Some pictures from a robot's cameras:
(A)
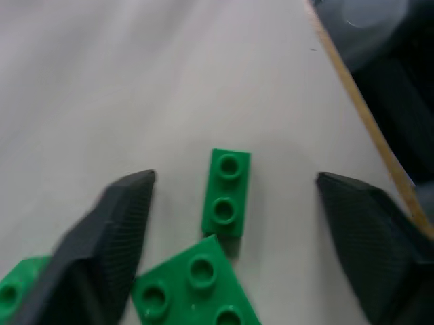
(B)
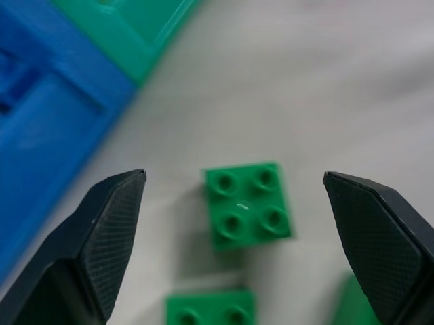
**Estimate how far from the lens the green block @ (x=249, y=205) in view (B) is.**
10.6 centimetres

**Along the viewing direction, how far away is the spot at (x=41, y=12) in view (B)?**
9.8 centimetres

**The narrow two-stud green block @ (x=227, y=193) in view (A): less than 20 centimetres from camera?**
Yes

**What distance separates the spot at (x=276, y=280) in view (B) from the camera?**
10.7 centimetres

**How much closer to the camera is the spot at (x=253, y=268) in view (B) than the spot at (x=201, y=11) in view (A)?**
2.7 centimetres

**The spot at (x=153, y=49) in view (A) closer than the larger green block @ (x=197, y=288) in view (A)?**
No

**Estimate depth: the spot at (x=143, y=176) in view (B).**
9.8 centimetres

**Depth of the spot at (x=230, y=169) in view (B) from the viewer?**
11.2 centimetres

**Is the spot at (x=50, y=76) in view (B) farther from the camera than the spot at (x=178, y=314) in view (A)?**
Yes

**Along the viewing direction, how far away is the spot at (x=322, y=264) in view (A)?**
9.3 centimetres

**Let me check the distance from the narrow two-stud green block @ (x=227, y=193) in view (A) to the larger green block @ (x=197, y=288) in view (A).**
3.4 centimetres

